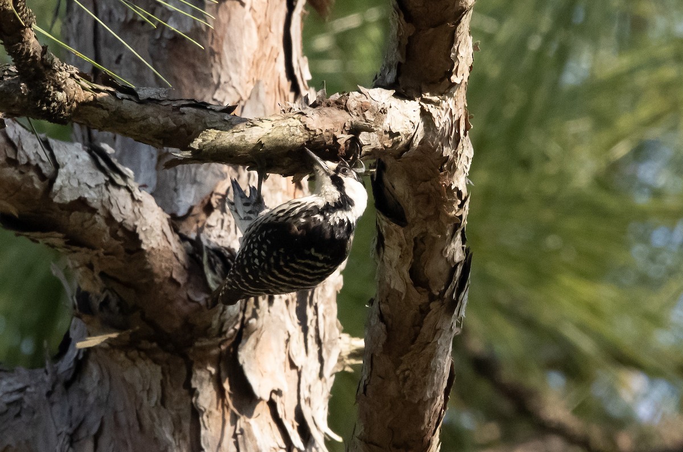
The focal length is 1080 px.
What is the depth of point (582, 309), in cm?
89.7
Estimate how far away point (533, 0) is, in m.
0.846
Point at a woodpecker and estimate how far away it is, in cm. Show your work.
Pixel: (295, 235)
Opposite edges: (218, 300), (361, 179)
Apparent span = √((361 − 218)² + (300 − 179)²) = 187 px
Physical span ≈ 12.5 cm
Distance from the camera = focal length × physical span / apparent span = 1080 × 12.5 / 187 = 72.2 cm
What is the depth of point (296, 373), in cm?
71.2
